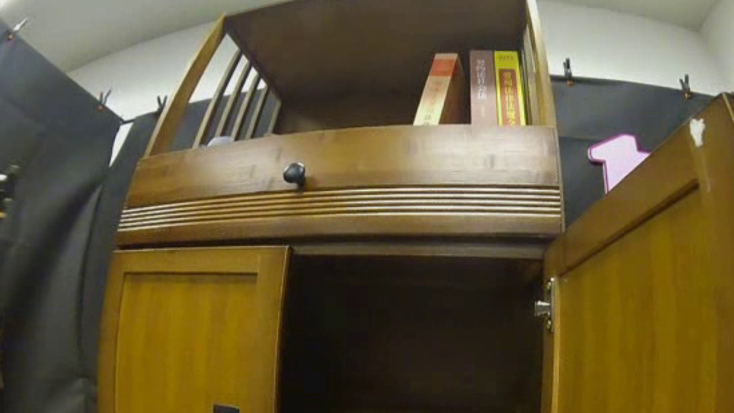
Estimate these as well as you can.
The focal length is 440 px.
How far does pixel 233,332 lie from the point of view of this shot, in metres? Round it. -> Pixel 233,332 sits about 0.45 metres away.
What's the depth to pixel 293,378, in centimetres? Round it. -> Depth: 45 centimetres.
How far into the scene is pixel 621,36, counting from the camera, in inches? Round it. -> Close to 68 inches.
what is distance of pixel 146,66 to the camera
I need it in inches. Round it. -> Somewhere near 87 inches.
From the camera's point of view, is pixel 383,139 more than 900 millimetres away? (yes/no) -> No.
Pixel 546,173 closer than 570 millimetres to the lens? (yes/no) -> Yes.
